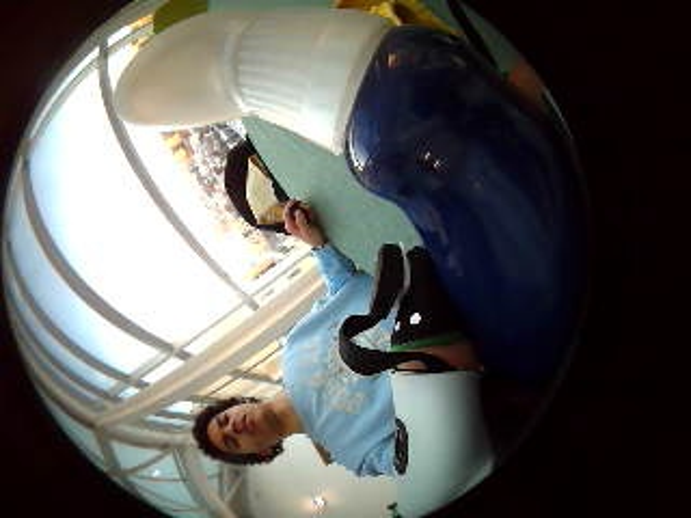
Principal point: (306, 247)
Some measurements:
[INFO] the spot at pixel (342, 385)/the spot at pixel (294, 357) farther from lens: The spot at pixel (294, 357).
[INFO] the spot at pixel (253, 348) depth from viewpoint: 55 in.
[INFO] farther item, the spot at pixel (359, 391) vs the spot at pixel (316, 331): The spot at pixel (316, 331).
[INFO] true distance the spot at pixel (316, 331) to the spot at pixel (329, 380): 6 in.
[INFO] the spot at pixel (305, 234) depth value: 16 in.
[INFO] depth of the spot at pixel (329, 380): 13 in.
